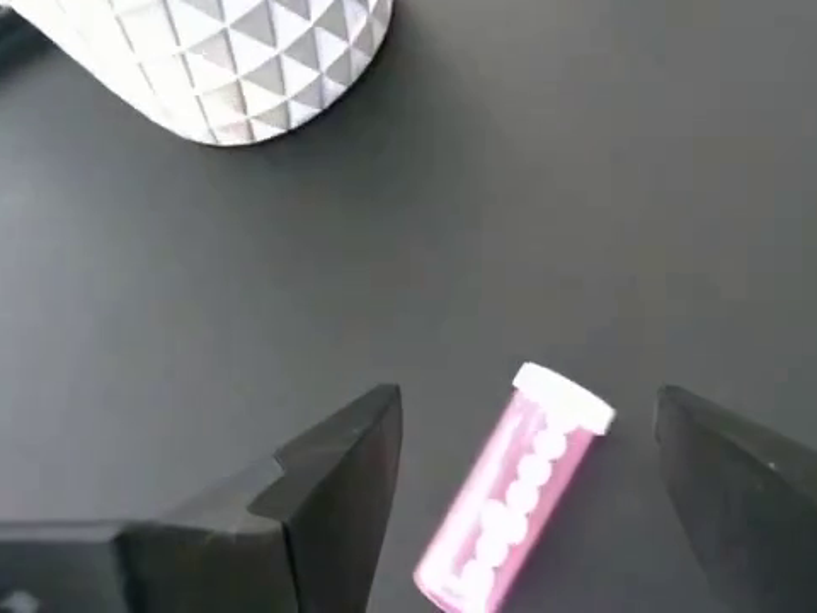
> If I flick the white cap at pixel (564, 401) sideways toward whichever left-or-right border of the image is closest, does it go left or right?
right
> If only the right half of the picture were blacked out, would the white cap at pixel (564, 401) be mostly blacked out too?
yes
